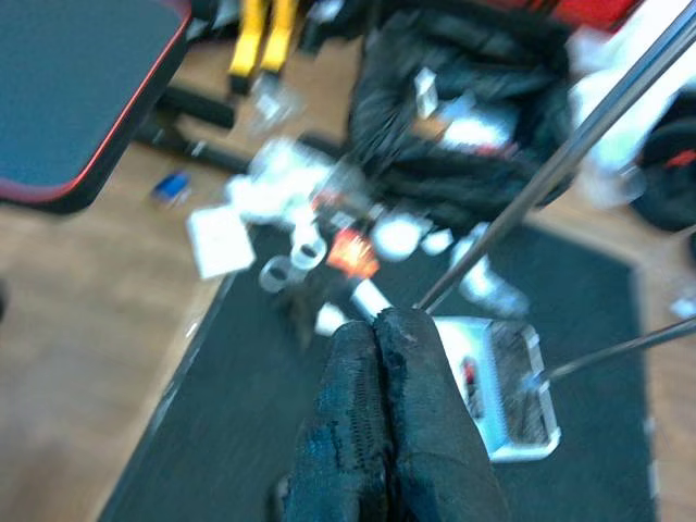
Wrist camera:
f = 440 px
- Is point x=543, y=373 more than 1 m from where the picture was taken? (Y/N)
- N
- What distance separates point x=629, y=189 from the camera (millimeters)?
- 1234 mm
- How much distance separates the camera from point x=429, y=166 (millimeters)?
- 909 mm
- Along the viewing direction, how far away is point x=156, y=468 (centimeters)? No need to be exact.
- 69 cm
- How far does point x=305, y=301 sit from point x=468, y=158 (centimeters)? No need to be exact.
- 44 cm
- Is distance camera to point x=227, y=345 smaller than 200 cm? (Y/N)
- Y
